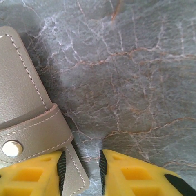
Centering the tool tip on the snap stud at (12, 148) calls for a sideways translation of 3.4 cm left.
